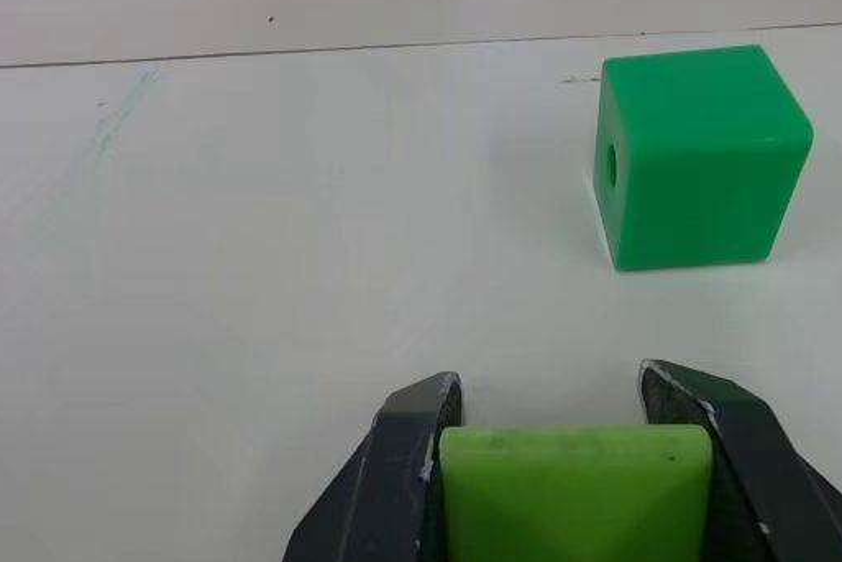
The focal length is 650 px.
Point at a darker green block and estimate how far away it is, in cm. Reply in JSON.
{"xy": [698, 155], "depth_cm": 10.5}
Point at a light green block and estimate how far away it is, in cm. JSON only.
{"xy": [575, 538], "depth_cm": 6.9}
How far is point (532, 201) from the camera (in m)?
0.139
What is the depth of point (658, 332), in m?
0.116
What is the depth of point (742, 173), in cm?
10.8
